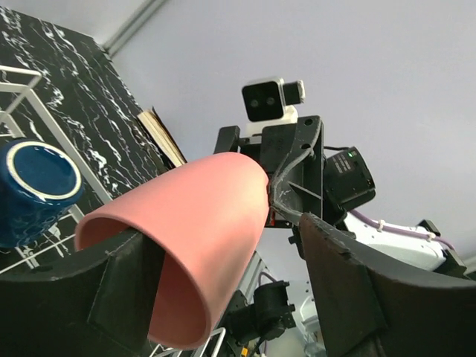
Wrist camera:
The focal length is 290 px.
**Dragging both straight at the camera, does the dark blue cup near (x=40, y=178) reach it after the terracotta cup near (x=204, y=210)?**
Yes

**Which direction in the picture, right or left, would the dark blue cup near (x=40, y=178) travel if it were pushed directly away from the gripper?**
Left

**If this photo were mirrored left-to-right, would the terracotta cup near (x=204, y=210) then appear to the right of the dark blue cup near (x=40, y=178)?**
No

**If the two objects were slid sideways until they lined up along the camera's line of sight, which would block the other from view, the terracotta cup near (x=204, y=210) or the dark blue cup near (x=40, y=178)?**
The terracotta cup

